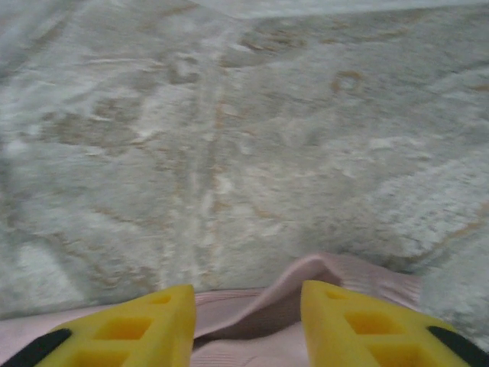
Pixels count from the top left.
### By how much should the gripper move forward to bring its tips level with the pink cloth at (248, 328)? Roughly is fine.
4 cm forward.

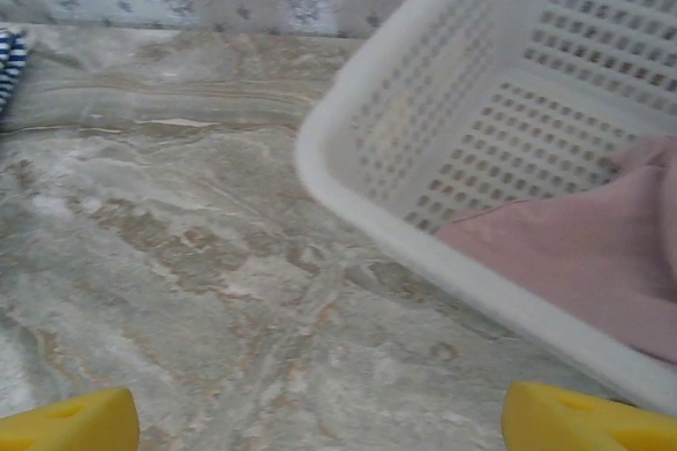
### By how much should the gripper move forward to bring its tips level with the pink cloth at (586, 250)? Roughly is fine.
14 cm forward.

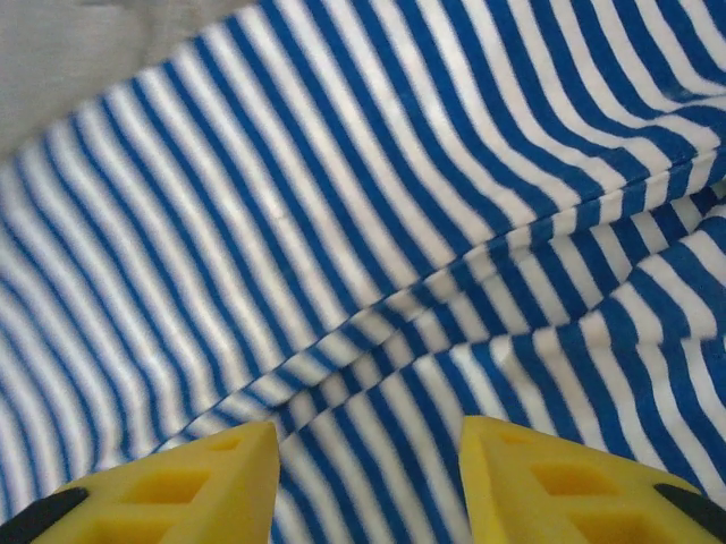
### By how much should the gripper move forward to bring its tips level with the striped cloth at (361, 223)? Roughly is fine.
4 cm forward.

